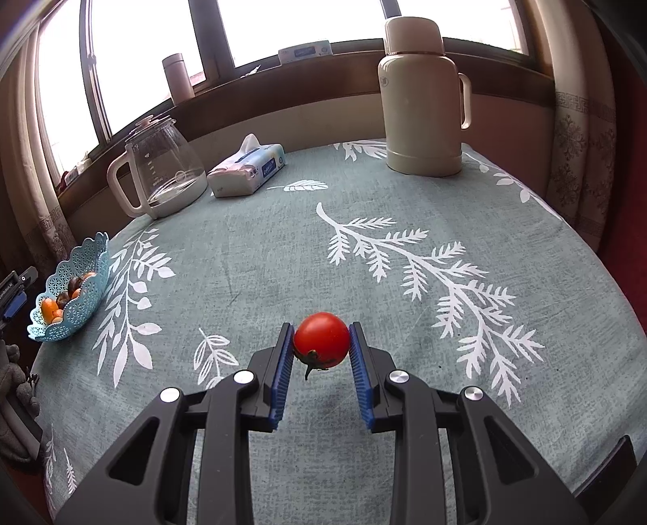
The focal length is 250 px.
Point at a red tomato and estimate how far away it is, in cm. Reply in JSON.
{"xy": [322, 339], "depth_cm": 10.7}
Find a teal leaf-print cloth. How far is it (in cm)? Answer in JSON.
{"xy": [283, 250], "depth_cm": 24.1}
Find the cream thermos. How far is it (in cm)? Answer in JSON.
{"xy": [421, 101], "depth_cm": 25.6}
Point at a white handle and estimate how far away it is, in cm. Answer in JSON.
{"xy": [117, 184], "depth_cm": 33.1}
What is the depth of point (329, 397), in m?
0.128
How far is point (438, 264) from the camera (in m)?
0.188
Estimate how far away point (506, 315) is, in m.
0.137
